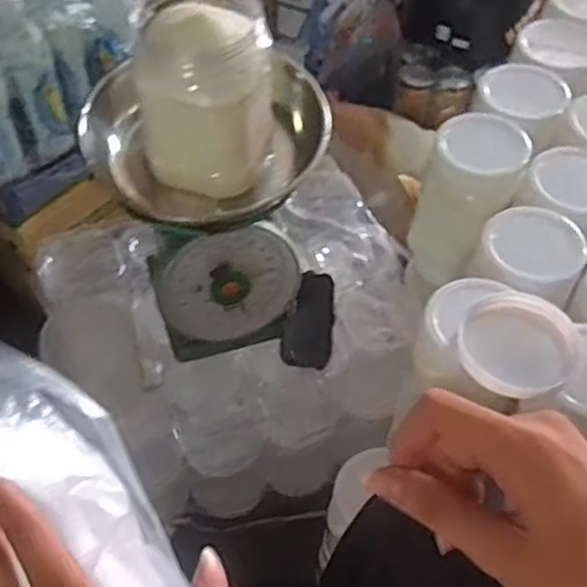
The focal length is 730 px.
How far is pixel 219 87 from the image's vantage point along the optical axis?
0.557m

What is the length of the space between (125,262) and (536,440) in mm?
627

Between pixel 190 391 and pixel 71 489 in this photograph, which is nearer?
pixel 71 489

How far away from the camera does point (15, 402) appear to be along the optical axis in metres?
0.302

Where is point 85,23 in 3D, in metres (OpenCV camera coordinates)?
(-0.240, -0.301, 0.893)

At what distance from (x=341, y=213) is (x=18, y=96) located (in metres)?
0.402

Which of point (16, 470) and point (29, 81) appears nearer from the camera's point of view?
point (16, 470)

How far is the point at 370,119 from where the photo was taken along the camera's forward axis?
3.984 ft

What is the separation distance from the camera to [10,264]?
1044mm

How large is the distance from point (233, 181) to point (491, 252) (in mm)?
233

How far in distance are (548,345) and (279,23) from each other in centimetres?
90.5

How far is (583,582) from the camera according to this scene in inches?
11.67

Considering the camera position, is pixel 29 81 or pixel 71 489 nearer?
pixel 71 489

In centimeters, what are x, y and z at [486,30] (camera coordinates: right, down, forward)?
(29.2, -38.8, 119.2)

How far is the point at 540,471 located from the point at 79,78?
778mm

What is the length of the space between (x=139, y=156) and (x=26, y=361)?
1.094 ft

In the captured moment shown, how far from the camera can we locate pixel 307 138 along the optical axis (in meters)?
0.640

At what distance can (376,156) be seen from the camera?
3.912 feet

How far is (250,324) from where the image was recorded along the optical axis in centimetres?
73.5

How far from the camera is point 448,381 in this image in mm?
604

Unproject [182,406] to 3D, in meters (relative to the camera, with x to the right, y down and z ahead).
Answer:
(-0.126, 0.129, 0.807)
